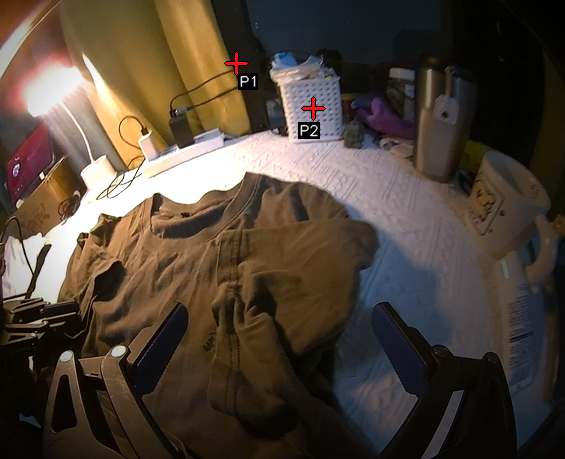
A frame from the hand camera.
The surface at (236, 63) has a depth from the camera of 0.304 metres.
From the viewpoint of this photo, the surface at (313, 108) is 0.310 metres away.
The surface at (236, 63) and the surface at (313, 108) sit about 0.178 metres from each other.
